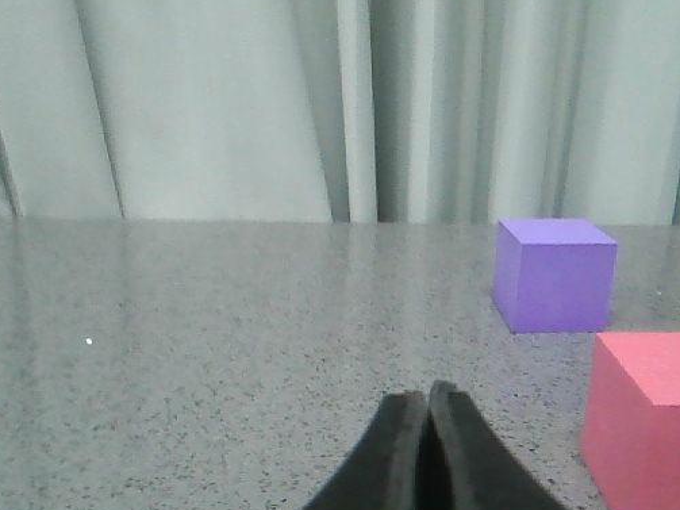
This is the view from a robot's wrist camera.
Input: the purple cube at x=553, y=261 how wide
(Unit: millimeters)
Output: 77 millimeters
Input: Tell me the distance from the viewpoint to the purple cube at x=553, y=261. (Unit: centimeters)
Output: 40.2 centimeters
